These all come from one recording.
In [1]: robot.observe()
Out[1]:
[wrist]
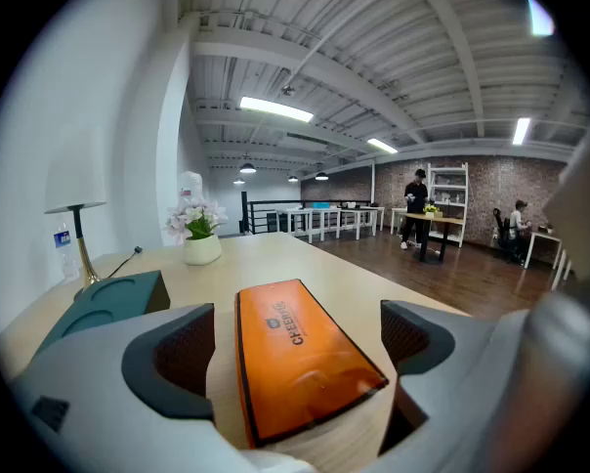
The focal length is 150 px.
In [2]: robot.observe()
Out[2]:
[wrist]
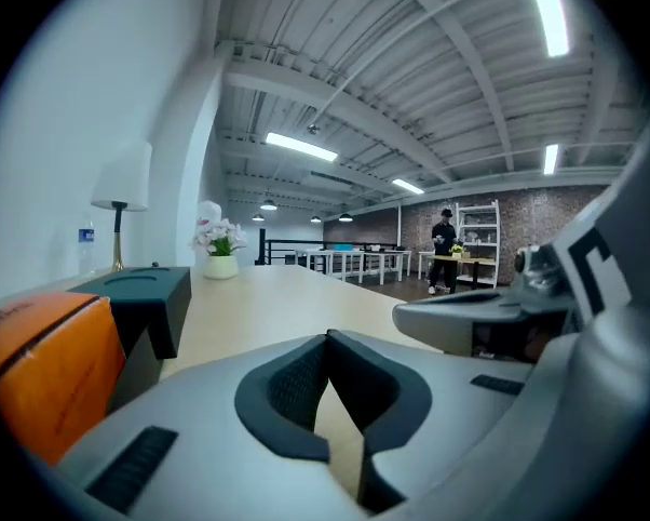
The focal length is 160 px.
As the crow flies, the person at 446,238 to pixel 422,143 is 1.679 m.
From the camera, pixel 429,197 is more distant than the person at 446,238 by 1.207 m.
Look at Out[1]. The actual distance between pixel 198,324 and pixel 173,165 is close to 1.396 m.
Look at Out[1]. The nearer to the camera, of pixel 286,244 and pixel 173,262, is pixel 173,262.
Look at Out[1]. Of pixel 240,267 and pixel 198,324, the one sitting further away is pixel 240,267.
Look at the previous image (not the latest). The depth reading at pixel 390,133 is 2.486 m.
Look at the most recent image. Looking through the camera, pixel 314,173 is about 3.305 m away.
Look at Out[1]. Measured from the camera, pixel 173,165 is 0.925 m away.
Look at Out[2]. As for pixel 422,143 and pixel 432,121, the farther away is pixel 422,143.
